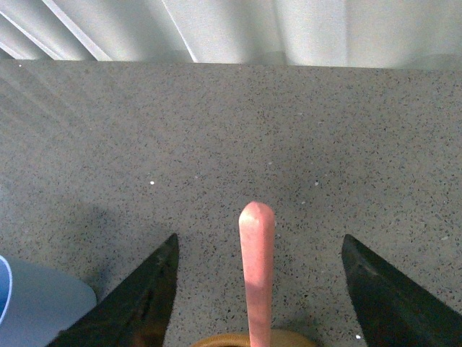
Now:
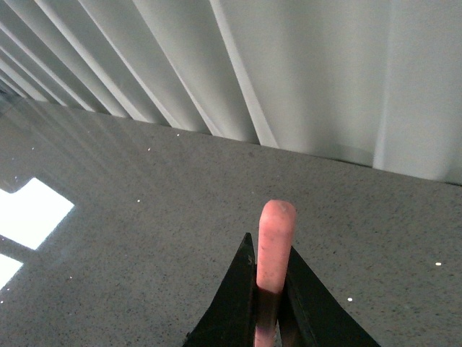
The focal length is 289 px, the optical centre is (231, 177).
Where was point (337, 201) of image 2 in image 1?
[153, 100]
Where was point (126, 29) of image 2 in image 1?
out of view
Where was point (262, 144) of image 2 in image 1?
[96, 59]
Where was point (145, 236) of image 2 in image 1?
out of view
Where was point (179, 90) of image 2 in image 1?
out of view
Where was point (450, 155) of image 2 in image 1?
[237, 35]
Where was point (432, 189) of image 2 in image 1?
[231, 74]
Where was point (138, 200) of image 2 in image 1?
out of view
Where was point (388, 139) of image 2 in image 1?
[179, 25]
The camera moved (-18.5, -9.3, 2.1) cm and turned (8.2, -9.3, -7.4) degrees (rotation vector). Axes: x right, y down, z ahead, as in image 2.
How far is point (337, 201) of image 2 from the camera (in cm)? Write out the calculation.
Same point in image 1: (153, 100)
Lens distortion: small
Without the rotation = (153, 100) rotated by (-8.2, 9.3, 7.4) degrees = (210, 139)
Parallax in x = 210 - 337 = -127 px
Pixels from centre = 210 - 231 = -21 px
Depth = (focal length * move right - pixels from centre * move ahead) / parallax = (289 * (-18.5) - (-21) * 2.1) / (-127) = (-5346.5 - (-44.1)) / (-127) = -5302.4 / (-127) = 41.8 cm
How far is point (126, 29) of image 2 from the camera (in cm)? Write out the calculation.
Same point in image 1: out of view, so can't triangulate
Depth by eye ~ 46.1 cm
